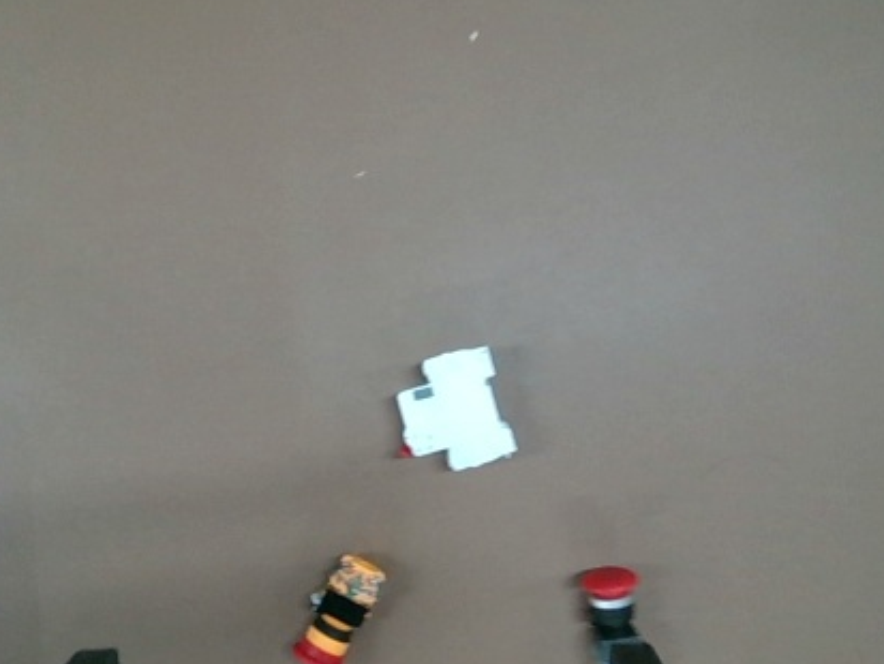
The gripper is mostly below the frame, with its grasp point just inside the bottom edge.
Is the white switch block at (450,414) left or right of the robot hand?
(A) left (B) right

(B) right

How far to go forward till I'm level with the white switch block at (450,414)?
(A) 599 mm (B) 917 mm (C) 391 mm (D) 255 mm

(C) 391 mm

